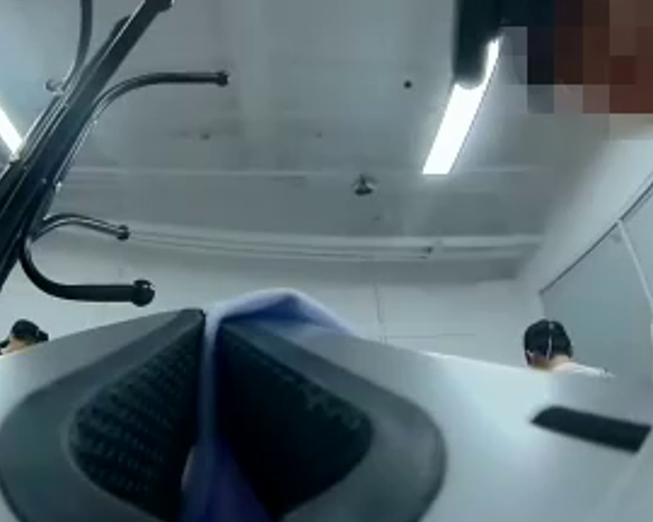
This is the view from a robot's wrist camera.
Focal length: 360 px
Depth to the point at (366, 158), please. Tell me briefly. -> The point at (366, 158) is at a depth of 3.74 m.
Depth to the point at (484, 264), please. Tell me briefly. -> The point at (484, 264) is at a depth of 3.76 m.
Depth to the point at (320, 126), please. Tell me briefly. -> The point at (320, 126) is at a depth of 3.31 m.
